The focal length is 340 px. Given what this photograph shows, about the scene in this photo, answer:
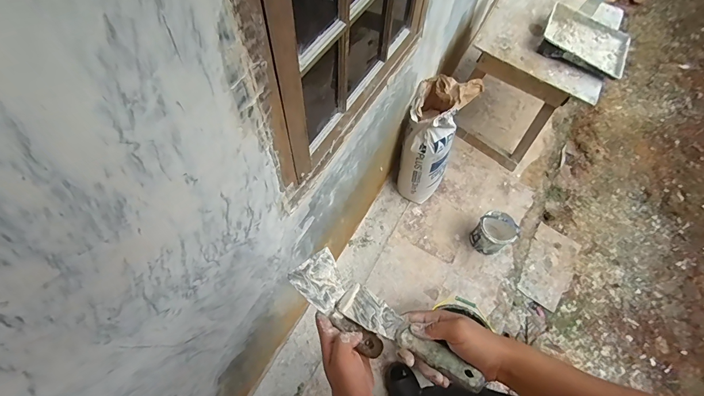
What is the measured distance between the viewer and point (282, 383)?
1299 mm

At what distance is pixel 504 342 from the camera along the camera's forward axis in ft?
1.317

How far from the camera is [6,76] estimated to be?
8.69 inches

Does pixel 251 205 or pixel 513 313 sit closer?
pixel 251 205

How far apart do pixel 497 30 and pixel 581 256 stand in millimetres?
1198

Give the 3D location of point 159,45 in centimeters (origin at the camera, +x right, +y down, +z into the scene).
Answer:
(-17.1, -13.5, 30.6)

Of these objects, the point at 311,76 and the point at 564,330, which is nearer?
the point at 564,330

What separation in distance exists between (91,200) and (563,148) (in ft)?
7.414

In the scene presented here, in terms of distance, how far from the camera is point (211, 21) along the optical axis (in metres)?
0.348

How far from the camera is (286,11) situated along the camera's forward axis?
17.83 inches

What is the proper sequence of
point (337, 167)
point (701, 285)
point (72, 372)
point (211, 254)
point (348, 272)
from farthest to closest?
point (701, 285) → point (348, 272) → point (337, 167) → point (211, 254) → point (72, 372)

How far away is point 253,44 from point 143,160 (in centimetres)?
19.1

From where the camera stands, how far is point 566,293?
1671 millimetres

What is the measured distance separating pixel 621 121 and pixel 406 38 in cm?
198.5

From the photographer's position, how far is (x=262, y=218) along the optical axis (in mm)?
666

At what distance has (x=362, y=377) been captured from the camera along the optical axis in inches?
16.48

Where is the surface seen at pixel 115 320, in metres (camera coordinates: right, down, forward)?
(-0.291, 0.151, 0.425)

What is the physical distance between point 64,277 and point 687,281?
2.437m

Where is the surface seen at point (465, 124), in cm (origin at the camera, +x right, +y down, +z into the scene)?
(63.2, -41.1, 191.9)

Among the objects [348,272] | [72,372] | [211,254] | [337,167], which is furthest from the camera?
[348,272]

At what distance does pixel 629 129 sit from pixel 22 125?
2803mm

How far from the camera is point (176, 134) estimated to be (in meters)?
0.373

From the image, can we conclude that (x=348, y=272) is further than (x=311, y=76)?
No
